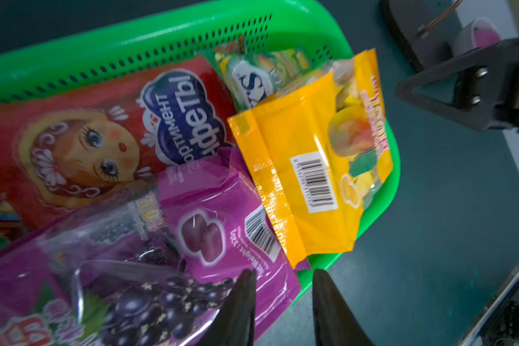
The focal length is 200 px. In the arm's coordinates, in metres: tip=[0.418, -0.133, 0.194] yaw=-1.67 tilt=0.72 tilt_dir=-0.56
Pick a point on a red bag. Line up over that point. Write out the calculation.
Red bag: pixel (93, 138)
Going straight down, the gripper lands at: (258, 255)
Gap right in the picture ≈ -0.114 m
Gap up in the picture ≈ 0.078 m
Picture right, in the arm's axes = (cos(yaw), sin(yaw)) = (cos(-1.67), sin(-1.67)) = (-0.099, -0.995)
Picture up, in the arm's axes = (-sin(yaw), cos(yaw)) = (0.995, -0.099)
Move = gap right * picture right + gap up * picture up = -0.114 * (-0.099, -0.995) + 0.078 * (0.995, -0.099) = (0.089, 0.106) m
Goal = tip + move = (0.418, -0.133) + (0.089, 0.106) = (0.507, -0.027) m
Length of the move = sqrt(0.089^2 + 0.106^2) = 0.138 m
Already lined up (within 0.02 m)? 0.138 >= 0.02, so no
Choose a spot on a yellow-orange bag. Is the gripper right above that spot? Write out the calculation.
Yellow-orange bag: pixel (311, 137)
Going straight down, the gripper lands at: (258, 255)
Gap right in the picture ≈ 0.031 m
Gap up in the picture ≈ 0.079 m
Picture right, in the arm's axes = (cos(yaw), sin(yaw)) = (cos(-1.67), sin(-1.67)) = (-0.099, -0.995)
Picture up, in the arm's axes = (-sin(yaw), cos(yaw)) = (0.995, -0.099)
Move = gap right * picture right + gap up * picture up = 0.031 * (-0.099, -0.995) + 0.079 * (0.995, -0.099) = (0.076, -0.039) m
Goal = tip + move = (0.418, -0.133) + (0.076, -0.039) = (0.494, -0.172) m
Length of the move = sqrt(0.076^2 + (-0.039)^2) = 0.085 m
Lined up (within 0.02 m)? 0.085 >= 0.02, so no
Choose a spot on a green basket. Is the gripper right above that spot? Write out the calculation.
Green basket: pixel (277, 22)
Going straight down, the gripper lands at: (258, 255)
Gap right in the picture ≈ 0.029 m
Gap up in the picture ≈ 0.231 m
Picture right, in the arm's axes = (cos(yaw), sin(yaw)) = (cos(-1.67), sin(-1.67)) = (-0.099, -0.995)
Picture up, in the arm's axes = (-sin(yaw), cos(yaw)) = (0.995, -0.099)
Move = gap right * picture right + gap up * picture up = 0.029 * (-0.099, -0.995) + 0.231 * (0.995, -0.099) = (0.227, -0.052) m
Goal = tip + move = (0.418, -0.133) + (0.227, -0.052) = (0.645, -0.185) m
Length of the move = sqrt(0.227^2 + (-0.052)^2) = 0.233 m
Lined up (within 0.02 m)? 0.233 >= 0.02, so no
